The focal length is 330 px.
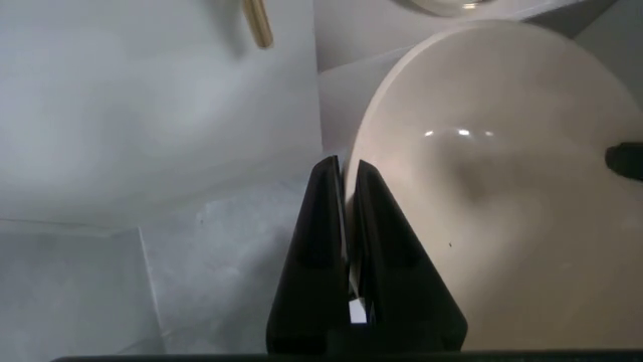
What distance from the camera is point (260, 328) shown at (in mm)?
693

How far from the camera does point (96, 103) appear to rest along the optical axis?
0.808 ft

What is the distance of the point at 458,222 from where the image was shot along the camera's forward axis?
0.190 metres

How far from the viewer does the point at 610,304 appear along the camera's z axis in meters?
0.149

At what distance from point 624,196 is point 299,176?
62.2 cm

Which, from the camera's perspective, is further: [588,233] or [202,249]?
[202,249]

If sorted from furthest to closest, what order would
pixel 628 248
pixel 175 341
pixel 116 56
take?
1. pixel 175 341
2. pixel 116 56
3. pixel 628 248

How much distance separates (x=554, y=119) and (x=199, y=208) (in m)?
0.685

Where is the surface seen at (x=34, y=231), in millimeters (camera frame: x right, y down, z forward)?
(-400, 65, 455)

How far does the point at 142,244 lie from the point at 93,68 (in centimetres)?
58.9

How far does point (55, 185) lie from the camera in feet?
1.164

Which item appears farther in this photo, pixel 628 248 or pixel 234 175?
pixel 234 175

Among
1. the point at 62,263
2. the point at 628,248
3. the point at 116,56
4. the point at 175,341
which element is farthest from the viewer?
the point at 175,341

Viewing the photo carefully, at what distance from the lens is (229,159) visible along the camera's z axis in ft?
1.522

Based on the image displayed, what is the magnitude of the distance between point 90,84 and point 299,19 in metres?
0.152

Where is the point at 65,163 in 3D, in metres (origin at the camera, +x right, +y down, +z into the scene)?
(-0.248, -0.022, 0.317)

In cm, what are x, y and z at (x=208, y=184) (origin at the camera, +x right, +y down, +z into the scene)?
(-18.9, -0.2, 55.7)

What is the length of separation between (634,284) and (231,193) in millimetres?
660

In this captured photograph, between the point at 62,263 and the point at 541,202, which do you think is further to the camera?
the point at 62,263

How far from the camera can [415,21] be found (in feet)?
1.212

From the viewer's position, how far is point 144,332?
0.630 metres

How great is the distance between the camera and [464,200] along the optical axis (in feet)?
0.627

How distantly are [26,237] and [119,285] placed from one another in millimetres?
195
